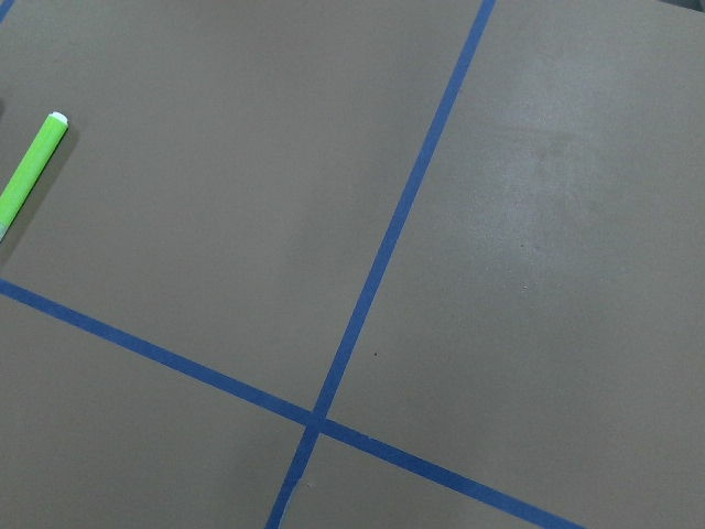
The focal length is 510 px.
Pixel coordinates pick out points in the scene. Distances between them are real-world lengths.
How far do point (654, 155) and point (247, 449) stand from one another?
14.24 inches

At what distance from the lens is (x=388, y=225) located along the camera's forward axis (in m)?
0.38

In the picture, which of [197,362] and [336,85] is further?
[336,85]

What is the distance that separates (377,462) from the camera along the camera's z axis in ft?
1.10

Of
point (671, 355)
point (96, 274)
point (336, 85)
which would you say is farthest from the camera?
point (336, 85)

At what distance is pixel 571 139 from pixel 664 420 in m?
0.21

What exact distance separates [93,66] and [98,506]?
1.137 feet

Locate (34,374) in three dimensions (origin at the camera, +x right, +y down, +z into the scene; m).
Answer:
(-0.231, 0.081, 0.367)

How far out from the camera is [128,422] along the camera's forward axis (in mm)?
354

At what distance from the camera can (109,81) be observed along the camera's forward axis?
16.79 inches

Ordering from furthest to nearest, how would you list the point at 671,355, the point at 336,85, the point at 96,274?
the point at 336,85, the point at 96,274, the point at 671,355

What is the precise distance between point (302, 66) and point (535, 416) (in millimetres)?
319

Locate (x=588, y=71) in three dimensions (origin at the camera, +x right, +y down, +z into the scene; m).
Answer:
(0.185, -0.150, 0.398)

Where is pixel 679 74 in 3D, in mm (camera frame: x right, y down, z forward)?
(253, -146, 392)

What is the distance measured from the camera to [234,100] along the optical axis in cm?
41.3

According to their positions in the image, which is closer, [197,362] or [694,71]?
[197,362]

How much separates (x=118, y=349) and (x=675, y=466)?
385mm

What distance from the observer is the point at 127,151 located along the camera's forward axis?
1.339 ft

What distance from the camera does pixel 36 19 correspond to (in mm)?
448

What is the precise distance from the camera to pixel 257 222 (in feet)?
1.26

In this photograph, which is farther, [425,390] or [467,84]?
[467,84]

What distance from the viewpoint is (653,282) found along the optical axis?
35.4 cm
